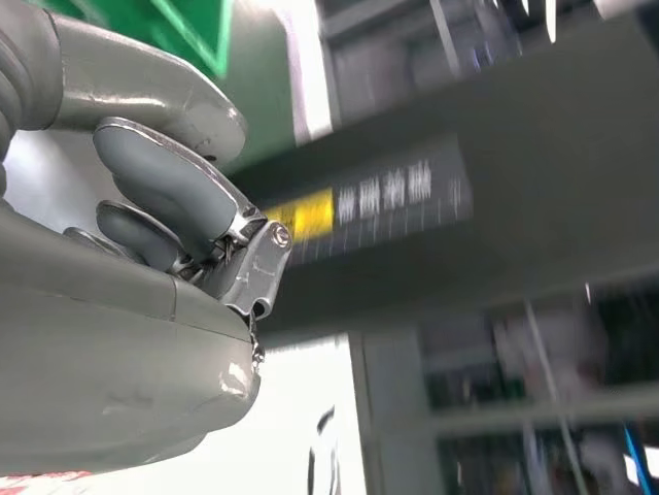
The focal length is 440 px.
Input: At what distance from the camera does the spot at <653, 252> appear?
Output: Estimated at 181mm.
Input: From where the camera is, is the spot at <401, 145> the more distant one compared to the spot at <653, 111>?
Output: Yes
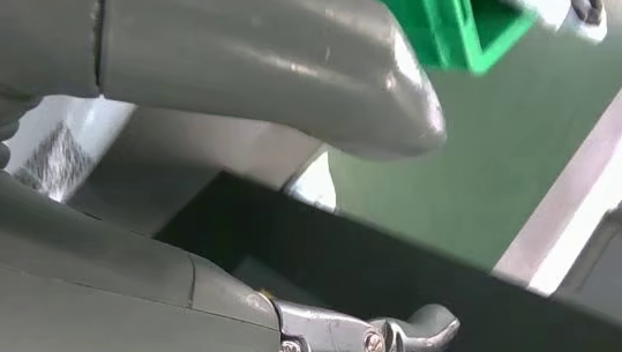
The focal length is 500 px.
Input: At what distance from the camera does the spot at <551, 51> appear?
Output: Estimated at 572mm.
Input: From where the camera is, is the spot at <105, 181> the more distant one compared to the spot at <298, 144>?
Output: No
